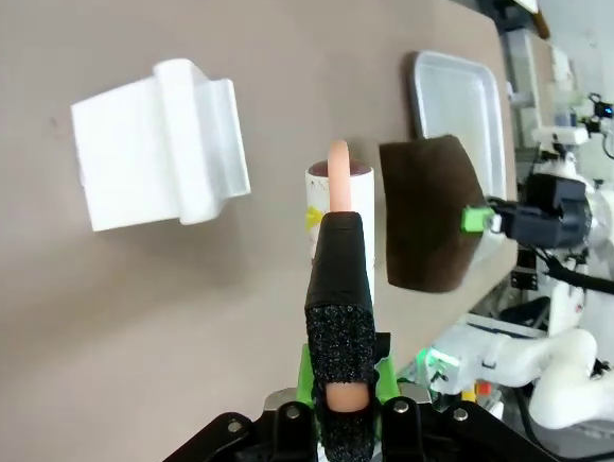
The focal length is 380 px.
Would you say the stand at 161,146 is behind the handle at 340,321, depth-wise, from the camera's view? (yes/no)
yes
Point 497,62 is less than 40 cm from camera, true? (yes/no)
no
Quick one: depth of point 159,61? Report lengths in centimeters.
29.8
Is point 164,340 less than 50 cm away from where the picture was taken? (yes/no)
yes
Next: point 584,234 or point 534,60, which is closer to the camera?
point 584,234
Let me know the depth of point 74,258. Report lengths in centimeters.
27.0
